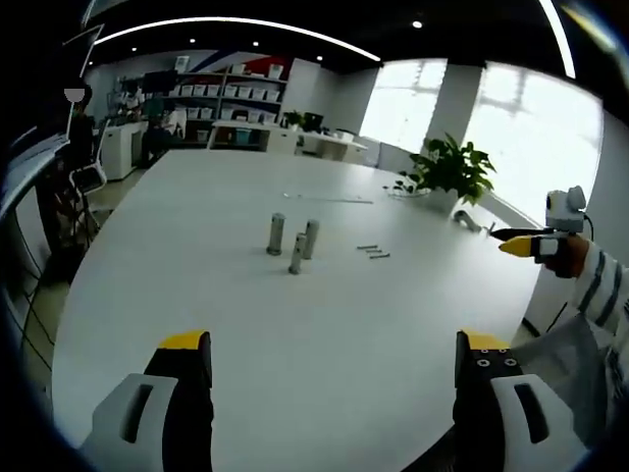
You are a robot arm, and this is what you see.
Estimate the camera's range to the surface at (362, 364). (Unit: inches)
It's about 7.9 in away.
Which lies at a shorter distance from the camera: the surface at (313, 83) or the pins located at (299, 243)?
Going with the pins located at (299, 243).
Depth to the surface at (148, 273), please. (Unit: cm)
23.3 cm or so.
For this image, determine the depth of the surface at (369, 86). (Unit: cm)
It's 376.2 cm away.
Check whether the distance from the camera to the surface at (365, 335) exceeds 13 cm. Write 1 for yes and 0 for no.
1
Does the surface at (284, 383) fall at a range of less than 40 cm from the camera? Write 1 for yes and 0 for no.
1
